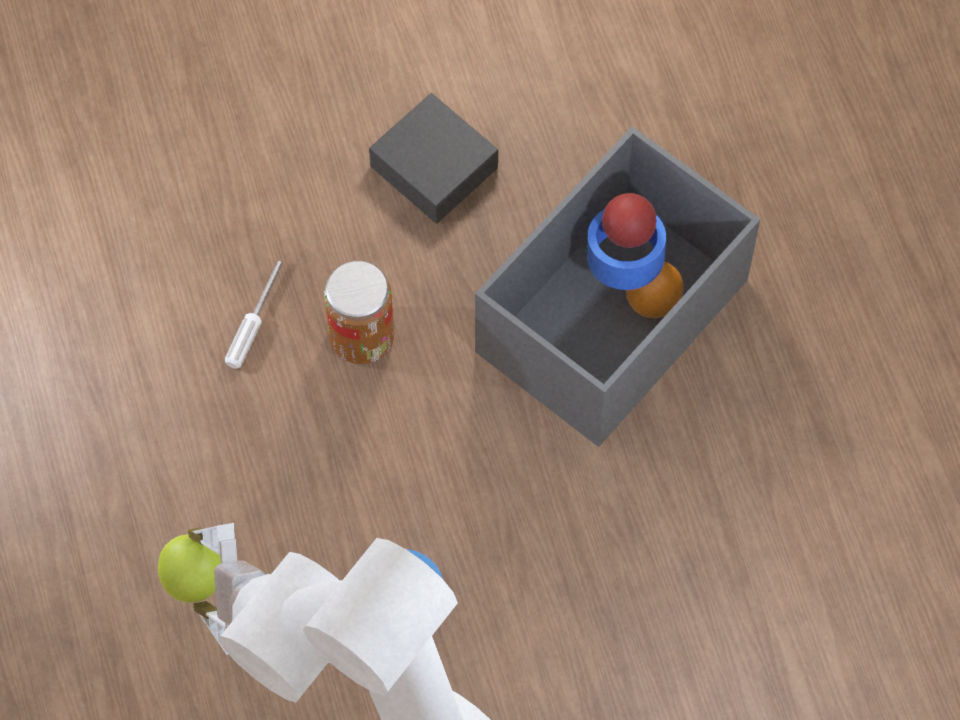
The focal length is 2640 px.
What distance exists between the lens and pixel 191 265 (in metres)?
3.37

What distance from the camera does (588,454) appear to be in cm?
326.5

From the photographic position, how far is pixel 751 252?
3.28 metres

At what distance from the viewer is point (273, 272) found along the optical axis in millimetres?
3351

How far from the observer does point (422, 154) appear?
337.9 cm

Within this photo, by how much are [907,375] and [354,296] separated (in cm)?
70.2

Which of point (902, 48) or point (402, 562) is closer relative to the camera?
point (402, 562)

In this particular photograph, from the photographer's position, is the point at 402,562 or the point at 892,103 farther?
the point at 892,103

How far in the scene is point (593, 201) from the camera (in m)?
3.30

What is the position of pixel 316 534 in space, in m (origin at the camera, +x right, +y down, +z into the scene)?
(-0.199, 0.213, 3.222)

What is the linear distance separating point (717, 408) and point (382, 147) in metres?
0.54

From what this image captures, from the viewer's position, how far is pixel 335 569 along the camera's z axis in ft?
10.51

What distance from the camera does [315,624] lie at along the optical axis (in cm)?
263.8

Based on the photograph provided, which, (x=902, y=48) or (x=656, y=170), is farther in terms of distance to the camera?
(x=902, y=48)

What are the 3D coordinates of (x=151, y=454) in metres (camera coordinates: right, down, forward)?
(-0.406, 0.117, 3.265)

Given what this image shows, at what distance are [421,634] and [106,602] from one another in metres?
0.66

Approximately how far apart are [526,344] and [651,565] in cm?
30.9
